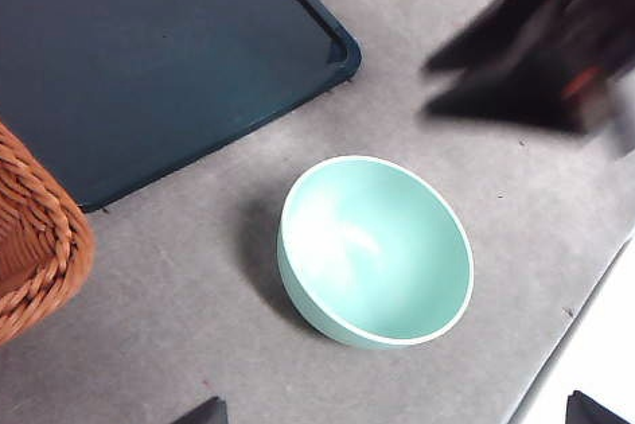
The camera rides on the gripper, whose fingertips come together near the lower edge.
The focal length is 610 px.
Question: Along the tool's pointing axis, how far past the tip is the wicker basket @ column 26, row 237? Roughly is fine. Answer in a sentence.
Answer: The forward distance from the fingertips along the gripper's pointing direction to the wicker basket @ column 26, row 237 is 15 centimetres.

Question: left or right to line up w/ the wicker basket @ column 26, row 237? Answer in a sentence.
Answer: The wicker basket @ column 26, row 237 lies to the gripper's left.

